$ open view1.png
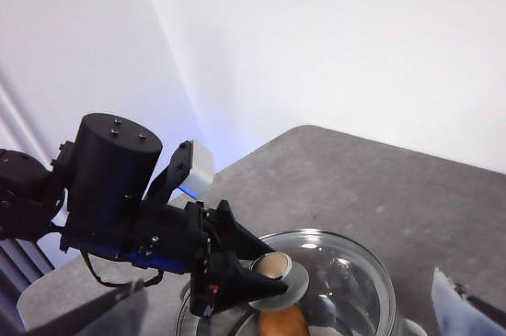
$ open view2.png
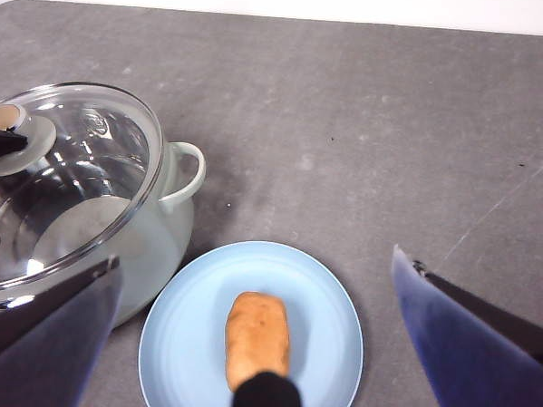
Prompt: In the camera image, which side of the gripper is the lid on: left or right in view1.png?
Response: Right

